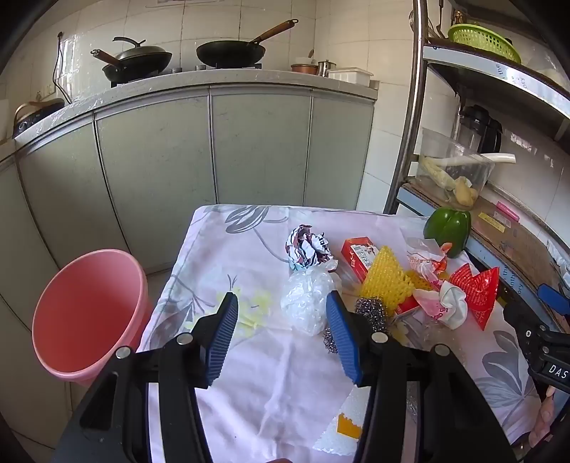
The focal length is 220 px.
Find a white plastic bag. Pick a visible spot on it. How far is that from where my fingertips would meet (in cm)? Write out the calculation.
Where the fingertips would meet: at (283, 299), depth ≈ 13.1 cm
White plastic bag: at (307, 288), depth ≈ 19.7 cm
Forward = object depth − fingertip depth = 19.7 − 13.1 = 6.6 cm
Right of the fingertips ≈ 2.2 cm
Down from the fingertips ≈ 0.8 cm
Straight-line distance = √(forward² + right² + down²) = √(6.6² + 2.2² + 0.8²) = 7.0 cm
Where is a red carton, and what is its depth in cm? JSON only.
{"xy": [359, 251], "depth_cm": 28.8}
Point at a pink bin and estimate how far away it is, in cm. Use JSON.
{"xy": [111, 317], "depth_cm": 30.9}
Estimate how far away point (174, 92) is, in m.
0.500
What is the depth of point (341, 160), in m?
0.975
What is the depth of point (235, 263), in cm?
29.1
